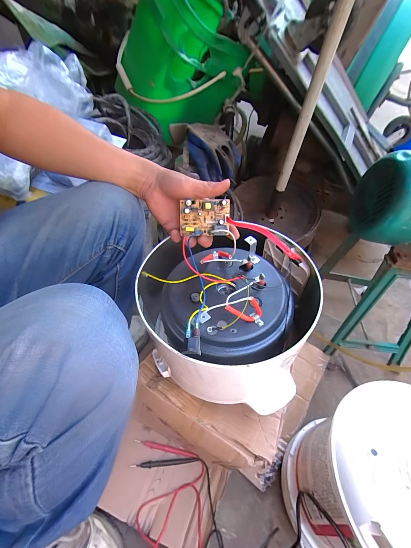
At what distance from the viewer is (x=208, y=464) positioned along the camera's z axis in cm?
52.8

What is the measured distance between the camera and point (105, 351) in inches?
7.63

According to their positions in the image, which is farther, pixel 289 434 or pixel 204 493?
pixel 289 434

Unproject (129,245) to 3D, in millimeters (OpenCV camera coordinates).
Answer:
(-124, -47, 399)

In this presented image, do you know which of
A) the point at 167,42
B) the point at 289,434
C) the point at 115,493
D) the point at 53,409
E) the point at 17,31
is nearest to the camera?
the point at 53,409

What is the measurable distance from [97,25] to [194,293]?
4.183 ft

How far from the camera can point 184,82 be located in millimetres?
700

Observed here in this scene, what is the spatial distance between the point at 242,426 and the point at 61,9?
5.665ft

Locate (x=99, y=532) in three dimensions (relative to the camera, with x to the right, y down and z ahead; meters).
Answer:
(-0.183, 0.446, 0.424)

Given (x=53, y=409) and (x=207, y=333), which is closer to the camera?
(x=53, y=409)

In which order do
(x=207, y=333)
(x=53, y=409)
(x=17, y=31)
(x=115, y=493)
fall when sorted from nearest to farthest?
(x=53, y=409), (x=207, y=333), (x=115, y=493), (x=17, y=31)

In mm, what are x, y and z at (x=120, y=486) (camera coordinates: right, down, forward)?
(-166, 413, 477)

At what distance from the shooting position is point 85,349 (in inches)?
7.23

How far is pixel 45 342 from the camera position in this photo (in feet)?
0.573

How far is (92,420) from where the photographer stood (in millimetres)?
195

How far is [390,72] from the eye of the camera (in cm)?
96.3

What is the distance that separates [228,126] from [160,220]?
614mm

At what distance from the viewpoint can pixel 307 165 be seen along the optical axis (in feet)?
2.752

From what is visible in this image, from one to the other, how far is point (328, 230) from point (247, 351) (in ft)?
3.197

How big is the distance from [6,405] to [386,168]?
605mm

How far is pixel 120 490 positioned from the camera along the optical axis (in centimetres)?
47.3

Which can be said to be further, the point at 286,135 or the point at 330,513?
the point at 286,135

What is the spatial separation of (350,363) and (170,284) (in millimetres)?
622
